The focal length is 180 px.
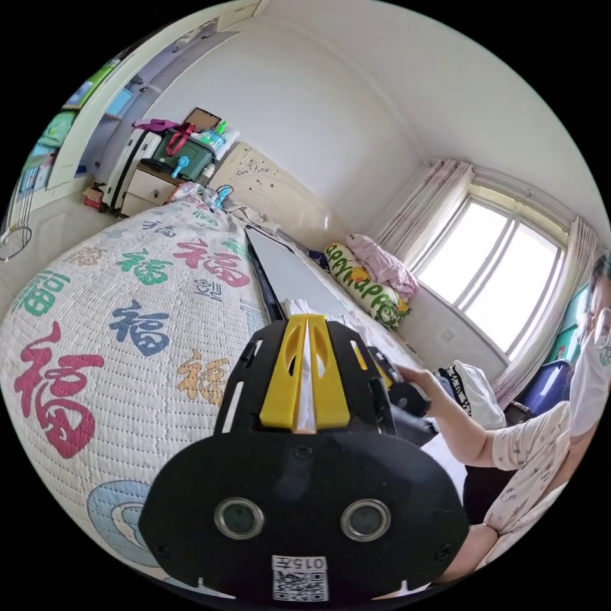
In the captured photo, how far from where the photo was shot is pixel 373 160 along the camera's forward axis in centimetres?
278.1

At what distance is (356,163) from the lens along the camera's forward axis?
2.783 m

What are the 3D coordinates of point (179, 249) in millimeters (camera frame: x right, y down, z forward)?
(-546, -268, 624)

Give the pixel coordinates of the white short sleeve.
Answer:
[307,375]

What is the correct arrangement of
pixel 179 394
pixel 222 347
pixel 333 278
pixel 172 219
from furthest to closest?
1. pixel 333 278
2. pixel 172 219
3. pixel 222 347
4. pixel 179 394

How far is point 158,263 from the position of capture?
0.468 metres

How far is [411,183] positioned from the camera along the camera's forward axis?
3167 millimetres

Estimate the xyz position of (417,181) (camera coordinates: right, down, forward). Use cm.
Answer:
(259.8, -307.5, 303.2)

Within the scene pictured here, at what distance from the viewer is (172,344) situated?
31.6cm

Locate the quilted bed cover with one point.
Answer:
(127, 305)

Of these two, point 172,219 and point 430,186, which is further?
point 430,186

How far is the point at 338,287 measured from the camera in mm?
2417

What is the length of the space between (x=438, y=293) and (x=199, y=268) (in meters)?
3.779

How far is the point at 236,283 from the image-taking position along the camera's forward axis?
0.719m

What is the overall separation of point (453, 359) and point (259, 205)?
3.972 meters

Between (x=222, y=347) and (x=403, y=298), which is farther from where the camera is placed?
(x=403, y=298)

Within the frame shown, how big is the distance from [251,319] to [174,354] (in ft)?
0.976

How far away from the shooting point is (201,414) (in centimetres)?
25.3

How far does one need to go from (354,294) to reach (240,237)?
1.805 m
